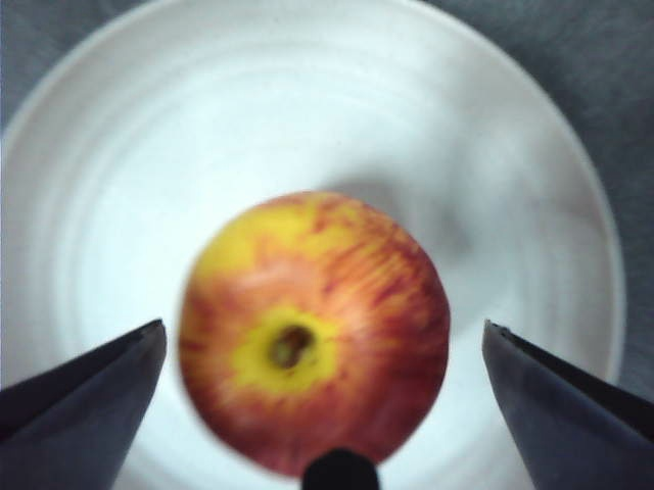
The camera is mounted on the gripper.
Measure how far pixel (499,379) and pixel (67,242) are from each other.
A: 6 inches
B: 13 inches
A

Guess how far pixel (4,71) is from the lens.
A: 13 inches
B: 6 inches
B

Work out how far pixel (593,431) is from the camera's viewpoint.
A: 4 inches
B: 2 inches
A

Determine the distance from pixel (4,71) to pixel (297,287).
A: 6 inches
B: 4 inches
A

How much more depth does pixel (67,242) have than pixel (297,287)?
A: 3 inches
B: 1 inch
A

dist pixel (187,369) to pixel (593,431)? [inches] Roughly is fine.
3 inches

